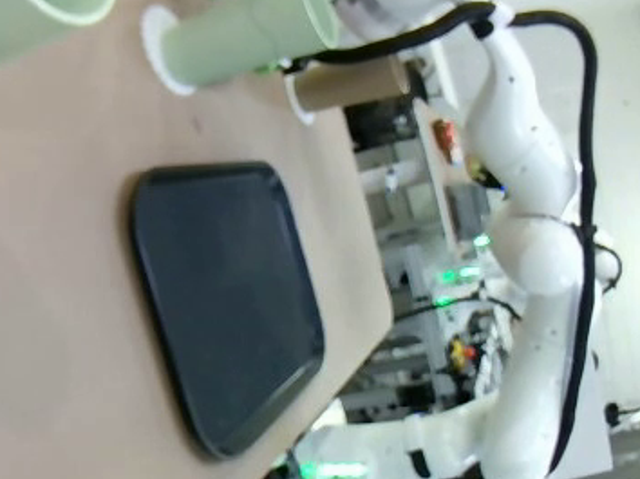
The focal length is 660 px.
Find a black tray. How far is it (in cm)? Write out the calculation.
Pixel: (212, 226)
Edges: (194, 166), (268, 425)
Size in pixels = √((268 - 194)² + (425 - 166)²) = 269 px
Physical size ≈ 26.4 cm
Depth = focal length · physical size / size in pixels = 660 · 26.4 / 269 = 64.8 cm
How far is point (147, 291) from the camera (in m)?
0.52
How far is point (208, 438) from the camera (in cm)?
56.4
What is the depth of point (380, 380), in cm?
287.9
